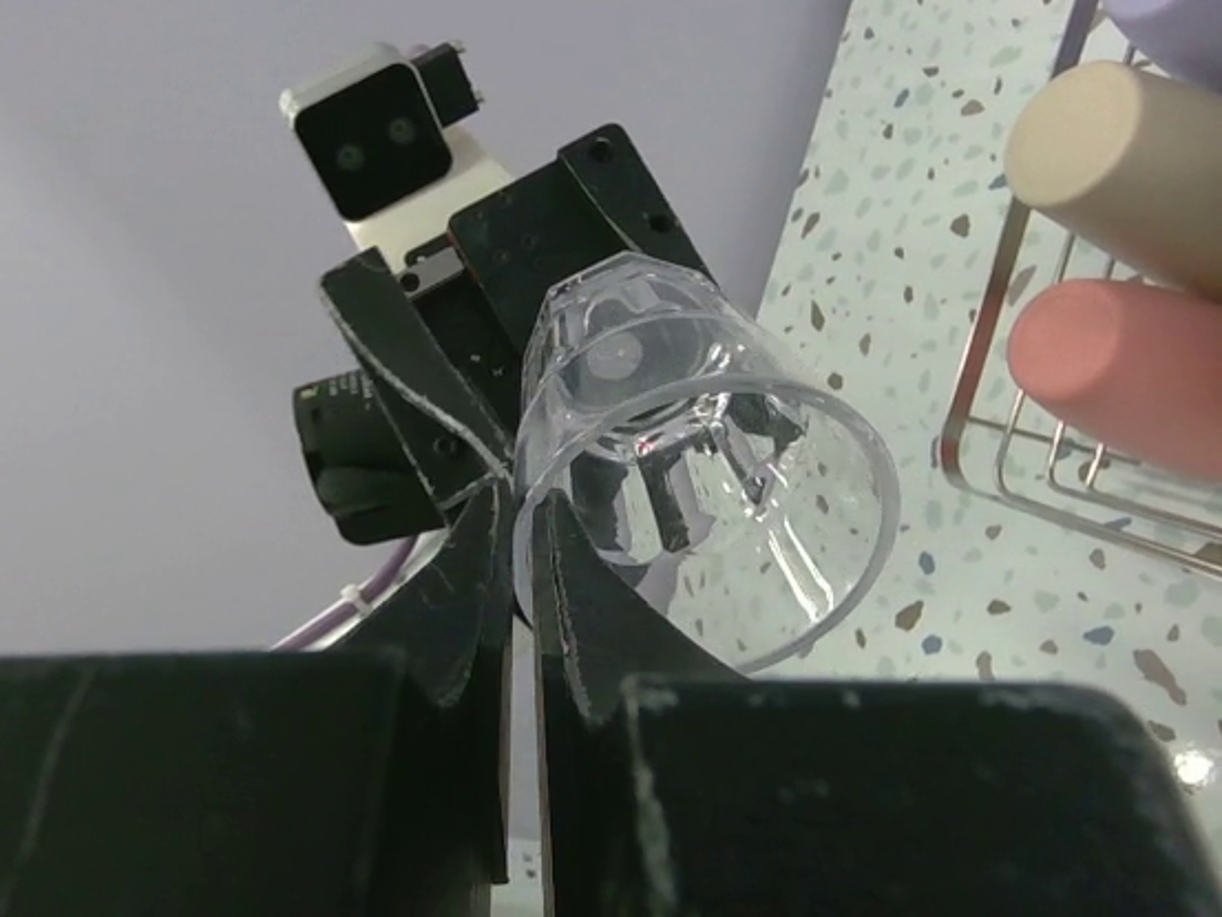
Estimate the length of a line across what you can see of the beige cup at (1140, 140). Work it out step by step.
Real span ≈ 6.8 cm
Edge pixels: (1105, 248), (1161, 78)
Apparent span = √((1161 - 1105)² + (248 - 78)²) = 179 px
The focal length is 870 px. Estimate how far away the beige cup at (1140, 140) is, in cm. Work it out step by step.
Depth = focal length × real span / apparent span = 870 × 6.8 / 179 = 33.1 cm
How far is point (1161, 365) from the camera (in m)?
0.336
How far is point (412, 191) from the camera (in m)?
0.282
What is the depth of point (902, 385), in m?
0.614
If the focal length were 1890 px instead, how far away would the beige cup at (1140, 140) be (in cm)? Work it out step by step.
Depth = focal length × real span / apparent span = 1890 × 6.8 / 179 = 71.8 cm
